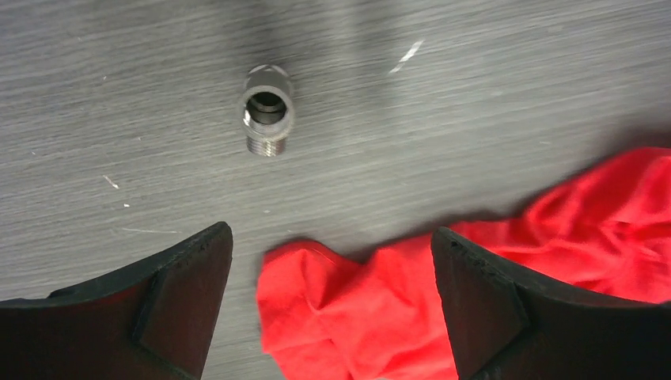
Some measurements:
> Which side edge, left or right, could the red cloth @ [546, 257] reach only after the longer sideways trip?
Left.
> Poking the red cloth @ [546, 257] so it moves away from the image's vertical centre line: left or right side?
Left.
